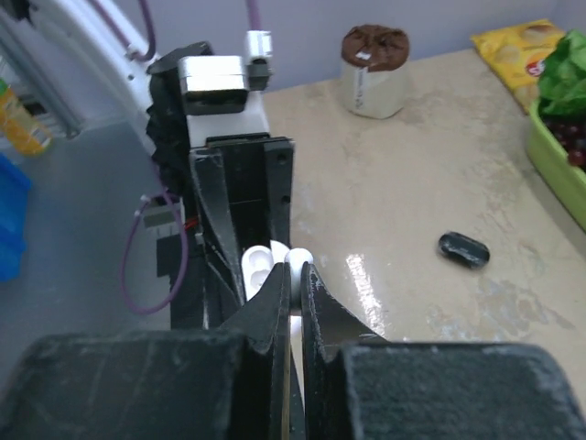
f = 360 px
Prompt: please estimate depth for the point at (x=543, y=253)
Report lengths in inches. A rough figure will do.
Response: 19 inches

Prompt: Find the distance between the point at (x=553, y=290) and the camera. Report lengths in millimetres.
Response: 454 millimetres

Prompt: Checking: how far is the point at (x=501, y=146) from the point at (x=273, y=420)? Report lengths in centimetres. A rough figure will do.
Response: 65 centimetres

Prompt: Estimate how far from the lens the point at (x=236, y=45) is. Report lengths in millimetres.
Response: 673 millimetres

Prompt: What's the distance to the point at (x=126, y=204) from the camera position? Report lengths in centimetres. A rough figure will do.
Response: 60 centimetres

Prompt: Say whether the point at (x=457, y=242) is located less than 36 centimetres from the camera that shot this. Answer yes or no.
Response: no

